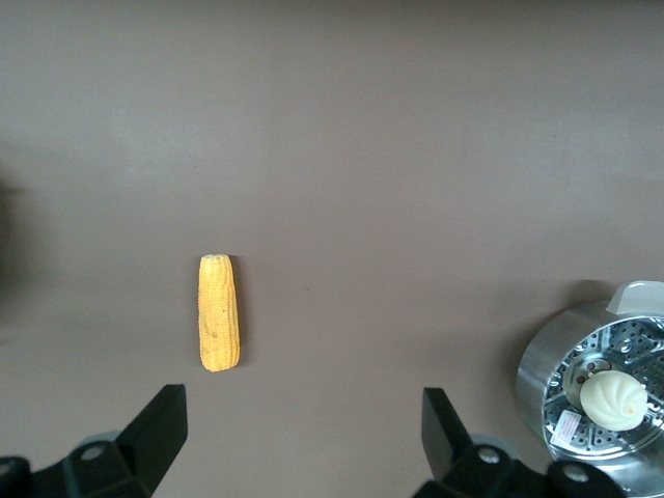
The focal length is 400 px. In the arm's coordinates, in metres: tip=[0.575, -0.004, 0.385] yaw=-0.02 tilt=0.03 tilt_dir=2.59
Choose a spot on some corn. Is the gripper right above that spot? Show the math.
Corn: at (218, 303)
Going straight down, the gripper lands at: (331, 266)
Gap right in the picture ≈ -0.145 m
Gap up in the picture ≈ -0.042 m
Picture right, in the arm's axes = (cos(yaw), sin(yaw)) = (cos(-0.02), sin(-0.02)) = (1.000, -0.020)
Picture up, in the arm's axes = (-sin(yaw), cos(yaw)) = (0.020, 1.000)
Move = gap right · picture right + gap up · picture up = -0.145 · (1.000, -0.020) + (-0.042) · (0.020, 1.000) = (-0.146, -0.039) m
Target = tip + move = (0.575, -0.004) + (-0.146, -0.039) = (0.429, -0.043) m
Distance to move = √((-0.146)² + (-0.039)²) = 0.151 m
Lined up (within 0.02 m)? 0.151 ≥ 0.02, so no
